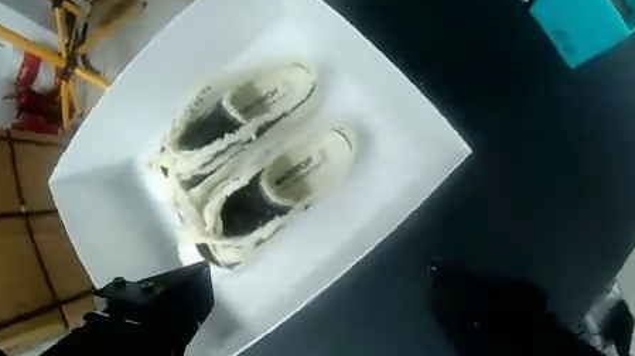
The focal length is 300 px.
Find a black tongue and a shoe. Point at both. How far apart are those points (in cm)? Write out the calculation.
Black tongue: at (214, 125), depth: about 31.5 cm
Shoe: at (248, 208), depth: about 30.6 cm
Difference across the image: about 9.9 cm
Depth difference = 31.5 - 30.6 = 0.9 cm
Total distance = sqrt(difference across the image^2 + depth difference^2) = sqrt(9.9^2 + 0.9^2) = 9.9 cm
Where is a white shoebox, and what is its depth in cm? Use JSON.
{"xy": [258, 17], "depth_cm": 35.2}
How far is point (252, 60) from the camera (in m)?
0.391
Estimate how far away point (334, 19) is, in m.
0.254
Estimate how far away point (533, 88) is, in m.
0.354
